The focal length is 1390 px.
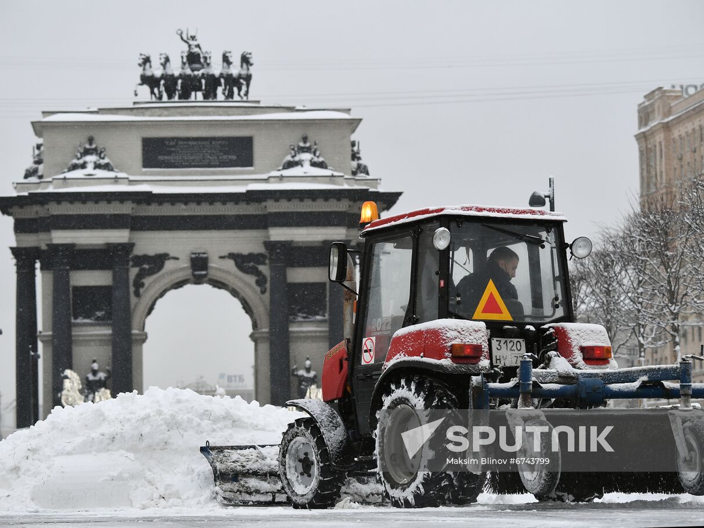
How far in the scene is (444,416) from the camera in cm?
1072

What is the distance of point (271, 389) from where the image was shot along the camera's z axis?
168 feet

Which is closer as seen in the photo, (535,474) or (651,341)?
(535,474)

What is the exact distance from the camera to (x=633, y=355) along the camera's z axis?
71.7 m

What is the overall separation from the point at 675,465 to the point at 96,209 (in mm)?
41839

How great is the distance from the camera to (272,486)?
1469 cm

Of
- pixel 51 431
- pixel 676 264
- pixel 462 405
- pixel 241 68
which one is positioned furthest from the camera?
pixel 241 68

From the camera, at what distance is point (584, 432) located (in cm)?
1105

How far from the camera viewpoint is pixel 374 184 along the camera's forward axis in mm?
53564

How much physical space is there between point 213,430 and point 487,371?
673 centimetres

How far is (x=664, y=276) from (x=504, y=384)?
3470 cm

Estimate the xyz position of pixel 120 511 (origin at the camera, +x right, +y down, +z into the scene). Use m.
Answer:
(-2.43, 2.60, 14.63)

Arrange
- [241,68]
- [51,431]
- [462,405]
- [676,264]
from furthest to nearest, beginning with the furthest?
[241,68], [676,264], [51,431], [462,405]

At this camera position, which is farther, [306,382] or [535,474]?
[306,382]

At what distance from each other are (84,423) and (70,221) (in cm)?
3485

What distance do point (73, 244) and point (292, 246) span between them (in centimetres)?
804

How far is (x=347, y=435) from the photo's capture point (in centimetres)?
1303

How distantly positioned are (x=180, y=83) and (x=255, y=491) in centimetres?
4110

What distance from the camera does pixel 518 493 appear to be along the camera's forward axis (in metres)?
11.8

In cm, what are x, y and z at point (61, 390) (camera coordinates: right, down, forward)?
(-1048, 456, 5021)

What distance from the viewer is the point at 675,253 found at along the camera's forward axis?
150 ft

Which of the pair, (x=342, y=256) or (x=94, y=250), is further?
(x=94, y=250)

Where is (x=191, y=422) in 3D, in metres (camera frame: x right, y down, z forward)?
(-1.96, 1.93, 16.97)
